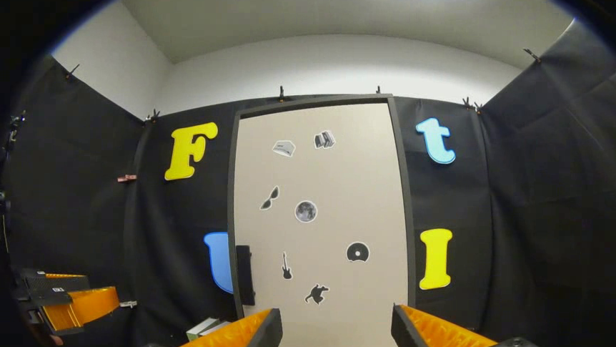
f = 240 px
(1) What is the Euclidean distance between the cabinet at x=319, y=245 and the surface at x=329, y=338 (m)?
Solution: 0.238
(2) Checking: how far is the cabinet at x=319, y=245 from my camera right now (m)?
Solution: 0.426
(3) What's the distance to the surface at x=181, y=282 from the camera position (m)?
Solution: 0.827
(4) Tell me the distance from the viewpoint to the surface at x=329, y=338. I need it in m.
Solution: 0.359
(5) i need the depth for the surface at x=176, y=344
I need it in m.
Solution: 0.694
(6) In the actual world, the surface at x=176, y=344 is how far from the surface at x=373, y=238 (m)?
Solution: 1.170
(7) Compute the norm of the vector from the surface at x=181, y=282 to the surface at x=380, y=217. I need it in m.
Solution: 0.946
